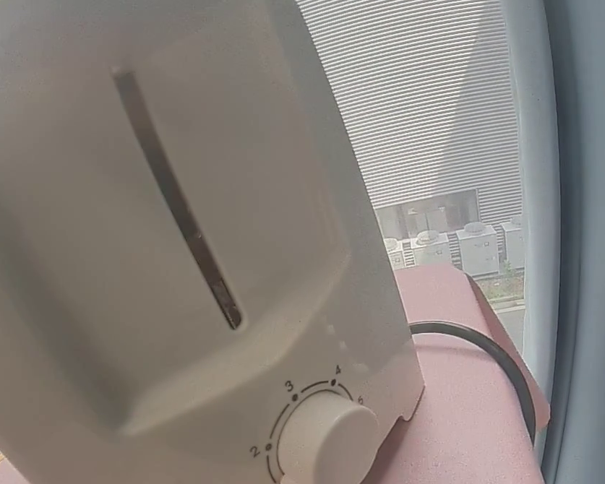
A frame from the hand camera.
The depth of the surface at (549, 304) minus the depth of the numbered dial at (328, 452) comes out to 28.8 cm.
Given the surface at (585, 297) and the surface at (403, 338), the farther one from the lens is the surface at (585, 297).
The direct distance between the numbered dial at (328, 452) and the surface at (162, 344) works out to 4.9 cm.
